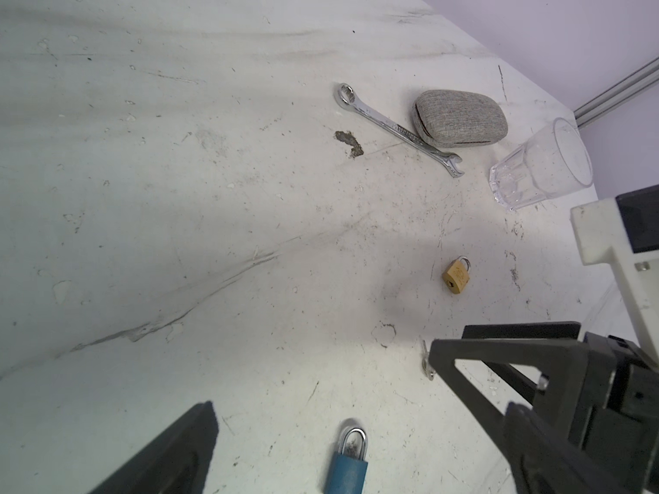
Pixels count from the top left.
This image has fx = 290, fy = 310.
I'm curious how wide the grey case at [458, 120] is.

6.1 centimetres

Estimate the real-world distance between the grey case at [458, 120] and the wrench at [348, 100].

12.6 centimetres

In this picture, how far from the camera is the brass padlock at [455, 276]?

29.4 centimetres

